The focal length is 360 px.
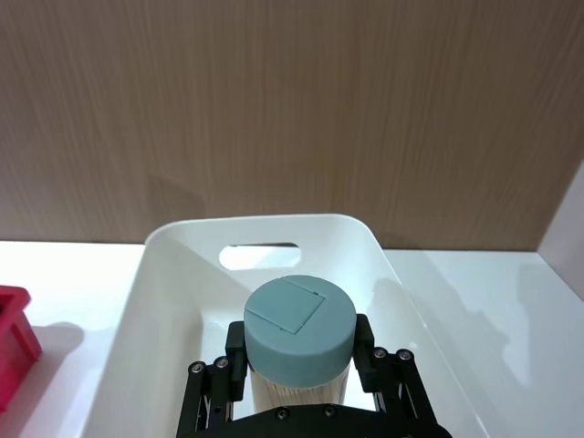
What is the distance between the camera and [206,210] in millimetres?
460

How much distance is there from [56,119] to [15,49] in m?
0.072

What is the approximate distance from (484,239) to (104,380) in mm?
463

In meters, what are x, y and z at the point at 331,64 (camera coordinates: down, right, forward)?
(-0.156, 0.041, 0.359)

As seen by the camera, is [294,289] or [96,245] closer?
[294,289]

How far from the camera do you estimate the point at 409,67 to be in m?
0.359

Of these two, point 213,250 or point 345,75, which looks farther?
point 345,75

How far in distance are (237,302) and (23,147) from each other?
309 mm

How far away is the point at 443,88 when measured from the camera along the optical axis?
1.214 feet

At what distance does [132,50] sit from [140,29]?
2.2cm

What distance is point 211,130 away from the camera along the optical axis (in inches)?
15.75

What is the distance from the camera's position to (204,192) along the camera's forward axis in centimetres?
44.5

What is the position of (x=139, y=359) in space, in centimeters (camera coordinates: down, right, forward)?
(9.6, -10.4, 24.4)

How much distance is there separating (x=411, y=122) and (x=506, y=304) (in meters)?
0.236

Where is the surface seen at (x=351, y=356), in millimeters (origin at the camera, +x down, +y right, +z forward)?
(54, 24, 142)

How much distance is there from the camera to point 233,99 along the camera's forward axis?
38.1 cm

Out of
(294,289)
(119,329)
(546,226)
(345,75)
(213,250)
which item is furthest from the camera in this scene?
(546,226)

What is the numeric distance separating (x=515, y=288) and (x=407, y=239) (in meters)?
0.138

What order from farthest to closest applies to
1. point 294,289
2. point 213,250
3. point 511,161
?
1. point 511,161
2. point 213,250
3. point 294,289

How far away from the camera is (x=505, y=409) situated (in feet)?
1.023

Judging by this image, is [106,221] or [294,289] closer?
[294,289]

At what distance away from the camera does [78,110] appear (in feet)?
1.278

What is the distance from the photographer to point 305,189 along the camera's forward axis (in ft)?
1.444
